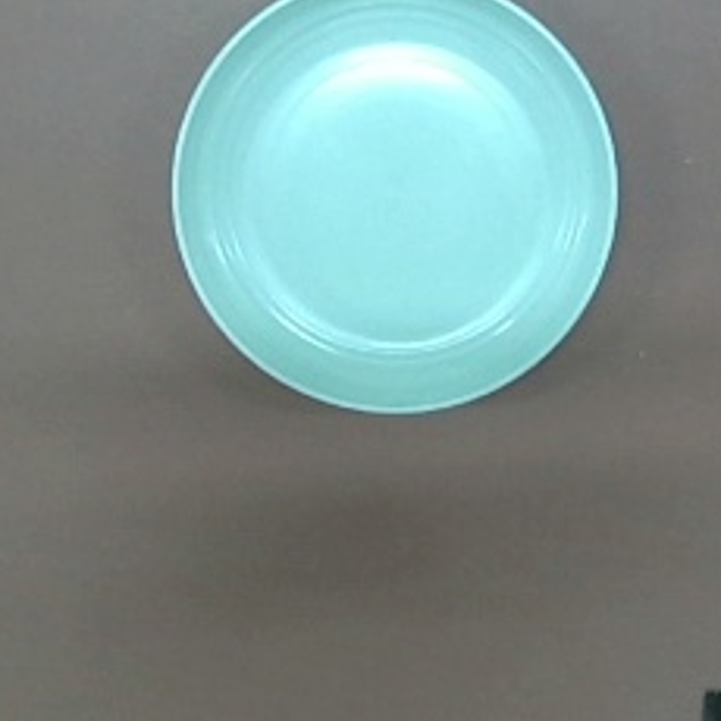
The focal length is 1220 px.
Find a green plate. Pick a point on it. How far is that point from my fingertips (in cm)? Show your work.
Where the fingertips would meet: pixel (347, 717), depth ≈ 16.4 cm
Green plate: pixel (393, 186), depth ≈ 55.7 cm
Ahead = object depth − fingertip depth = 55.7 − 16.4 = 39.3 cm
Right of the fingertips ≈ -0.3 cm
Down from the fingertips ≈ -9.5 cm
Straight-line distance = √(ahead² + right² + down²) = √(39.3² + (-0.3)² + (-9.5)²) = 40.4 cm
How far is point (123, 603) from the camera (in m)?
0.589
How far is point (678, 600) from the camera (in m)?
0.590
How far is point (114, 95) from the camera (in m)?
0.556
